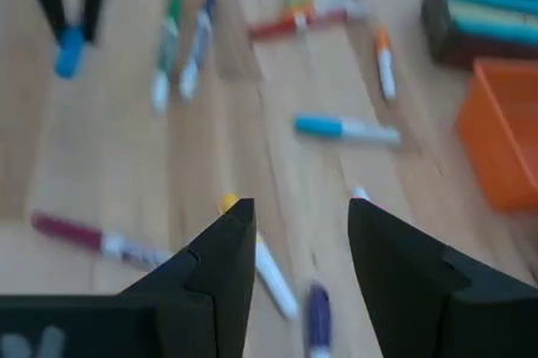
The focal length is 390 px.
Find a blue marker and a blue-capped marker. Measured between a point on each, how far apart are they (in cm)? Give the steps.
Blue marker: at (187, 81), depth ~ 31.0 cm
Blue-capped marker: at (328, 127), depth ~ 30.3 cm
Offset across the image ~ 11.8 cm
Depth offset = 31.0 - 30.3 = 0.7 cm
Straight-line distance = sqrt(offset across the image**2 + depth offset**2) = sqrt(11.8**2 + 0.7**2) = 11.8 cm
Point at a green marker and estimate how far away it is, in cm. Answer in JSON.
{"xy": [169, 31], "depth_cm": 33.3}
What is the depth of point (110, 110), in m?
0.293
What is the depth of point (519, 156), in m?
0.257
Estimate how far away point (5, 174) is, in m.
0.254
